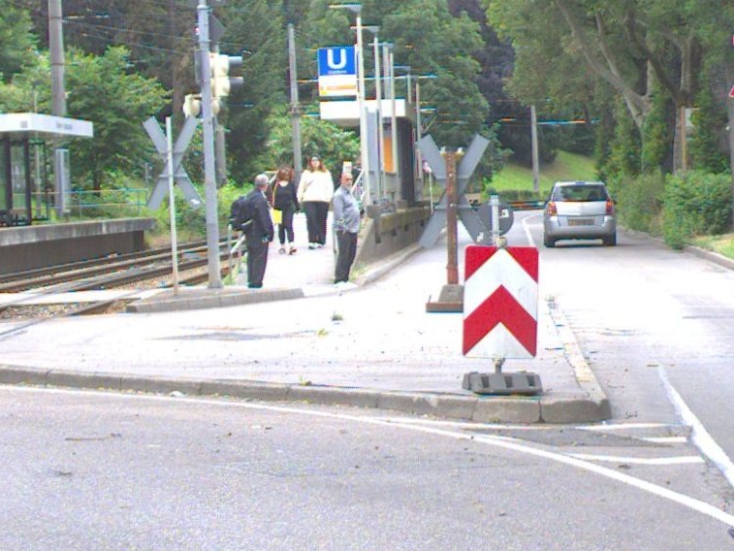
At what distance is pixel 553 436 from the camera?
66.2 ft

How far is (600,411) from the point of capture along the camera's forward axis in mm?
21261

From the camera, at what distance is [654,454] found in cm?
1898

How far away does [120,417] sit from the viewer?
849 inches

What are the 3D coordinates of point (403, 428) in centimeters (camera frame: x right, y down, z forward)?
(23, 94, 2069)

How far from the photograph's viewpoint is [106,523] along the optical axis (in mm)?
15187

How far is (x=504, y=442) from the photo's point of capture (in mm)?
19616

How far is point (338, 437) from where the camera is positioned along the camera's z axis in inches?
783

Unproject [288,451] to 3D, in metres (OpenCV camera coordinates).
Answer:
(-0.45, 1.00, 19.08)

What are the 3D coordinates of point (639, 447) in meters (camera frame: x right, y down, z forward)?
(1.60, 1.00, 19.45)

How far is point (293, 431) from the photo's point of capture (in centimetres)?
2051

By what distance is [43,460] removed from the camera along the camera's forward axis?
18607 millimetres
